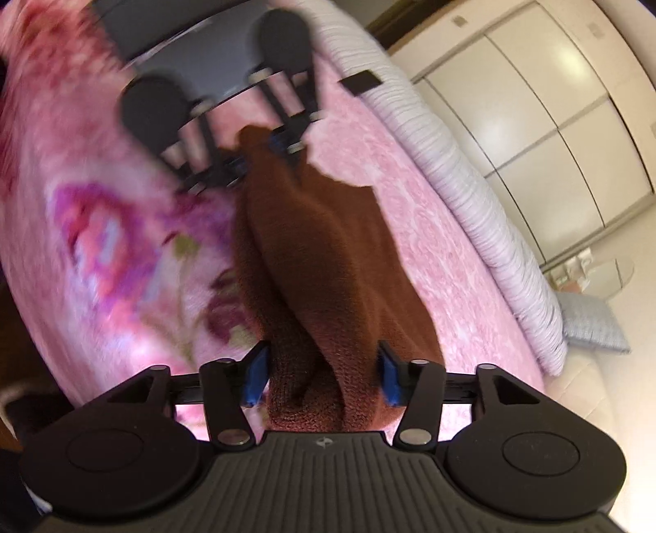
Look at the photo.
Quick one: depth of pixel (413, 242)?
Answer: 515 millimetres
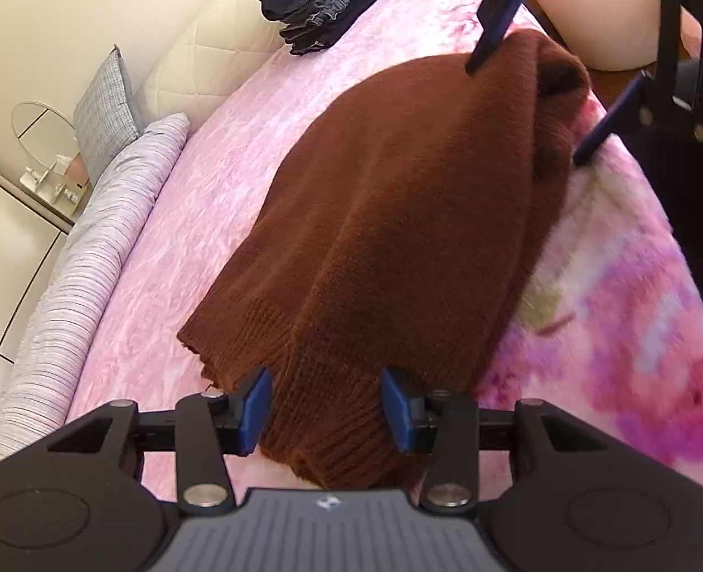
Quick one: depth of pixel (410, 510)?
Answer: 60 millimetres
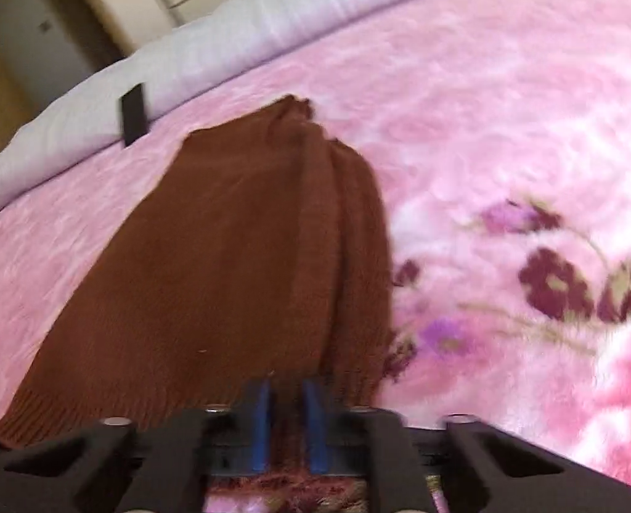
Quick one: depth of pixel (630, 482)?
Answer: 102 millimetres
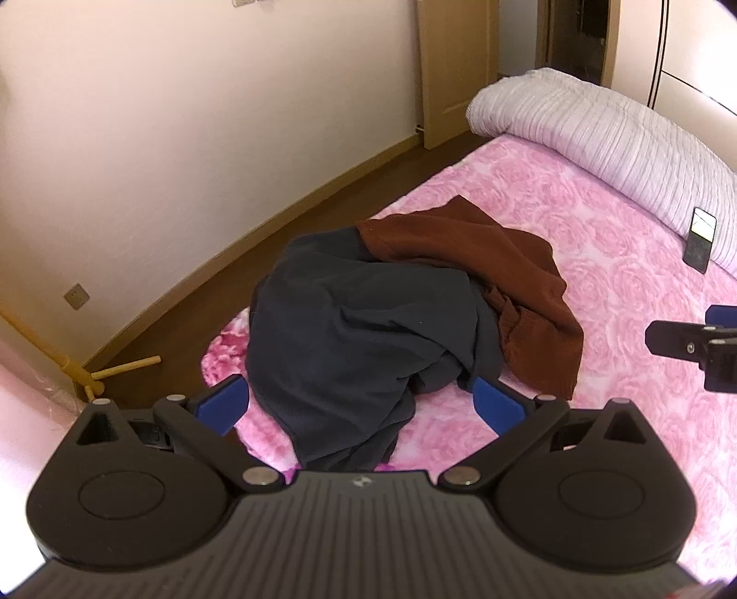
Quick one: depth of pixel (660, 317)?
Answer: 518 millimetres
